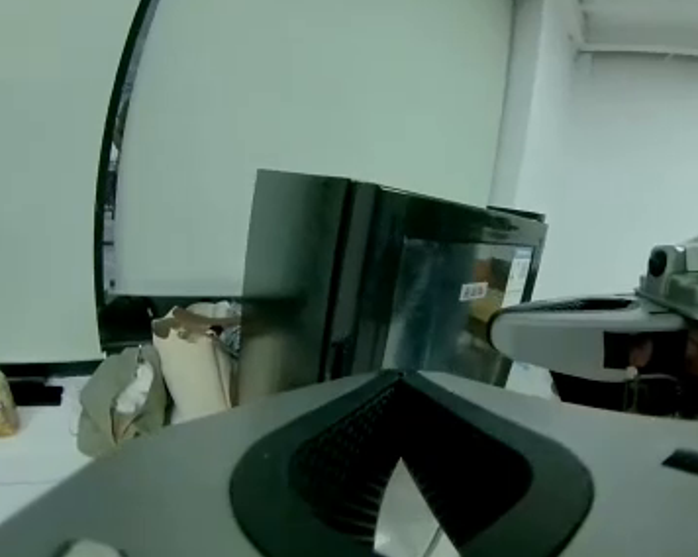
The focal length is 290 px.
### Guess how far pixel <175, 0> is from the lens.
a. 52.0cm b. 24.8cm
a.

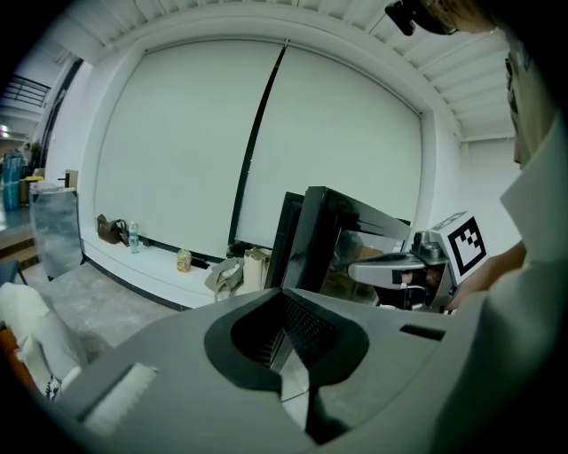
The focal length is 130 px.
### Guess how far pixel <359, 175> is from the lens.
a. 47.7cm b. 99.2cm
b.

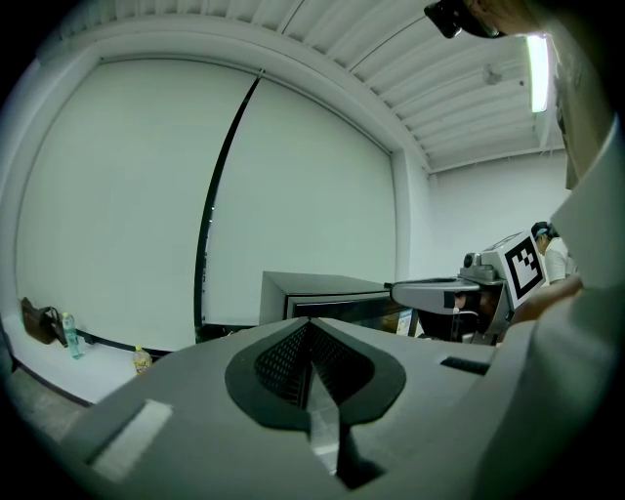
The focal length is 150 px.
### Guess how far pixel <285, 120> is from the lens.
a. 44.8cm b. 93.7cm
b.

